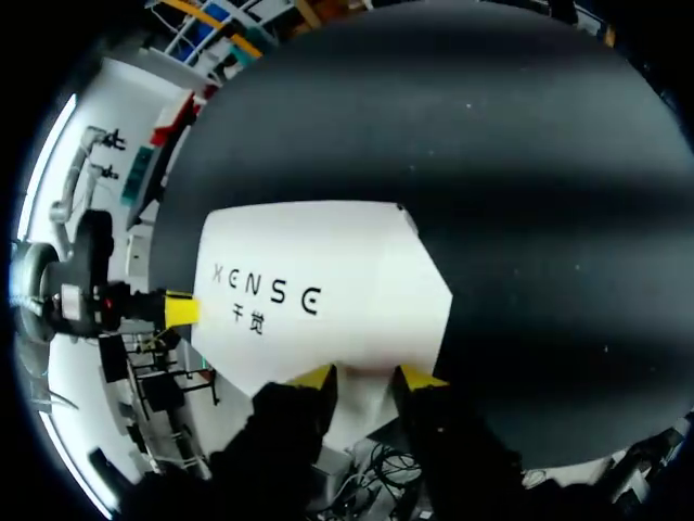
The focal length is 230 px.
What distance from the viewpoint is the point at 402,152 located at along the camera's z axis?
0.156m

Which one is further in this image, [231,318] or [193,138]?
[193,138]

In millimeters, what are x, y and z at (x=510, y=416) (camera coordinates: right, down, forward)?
(99, 92, 107)

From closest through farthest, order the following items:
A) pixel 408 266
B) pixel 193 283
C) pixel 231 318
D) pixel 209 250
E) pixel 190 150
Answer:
pixel 408 266
pixel 231 318
pixel 209 250
pixel 193 283
pixel 190 150

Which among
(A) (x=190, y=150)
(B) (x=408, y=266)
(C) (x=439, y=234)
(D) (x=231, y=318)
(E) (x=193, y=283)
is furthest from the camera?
(A) (x=190, y=150)

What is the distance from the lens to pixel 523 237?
117mm

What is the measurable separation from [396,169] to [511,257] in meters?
0.103

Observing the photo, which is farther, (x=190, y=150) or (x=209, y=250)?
(x=190, y=150)

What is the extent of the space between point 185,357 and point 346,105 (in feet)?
5.509

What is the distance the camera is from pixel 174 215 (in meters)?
0.351

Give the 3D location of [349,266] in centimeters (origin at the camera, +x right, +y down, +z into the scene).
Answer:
(-0.7, -0.7, 12.3)

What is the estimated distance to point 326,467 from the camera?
26.56 inches

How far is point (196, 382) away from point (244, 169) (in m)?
2.360

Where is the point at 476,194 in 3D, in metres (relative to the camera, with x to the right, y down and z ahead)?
(0.076, -0.056, 0.132)

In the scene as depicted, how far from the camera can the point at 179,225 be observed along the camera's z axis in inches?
12.76

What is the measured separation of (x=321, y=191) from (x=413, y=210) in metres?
0.083

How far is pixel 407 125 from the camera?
0.513 ft

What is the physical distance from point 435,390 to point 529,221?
12.0cm

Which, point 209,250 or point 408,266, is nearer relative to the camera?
point 408,266

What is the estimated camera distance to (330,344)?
4.95 inches

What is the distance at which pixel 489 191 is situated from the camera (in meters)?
0.128

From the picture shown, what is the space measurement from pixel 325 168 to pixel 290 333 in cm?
14.2

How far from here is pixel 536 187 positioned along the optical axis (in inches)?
4.47
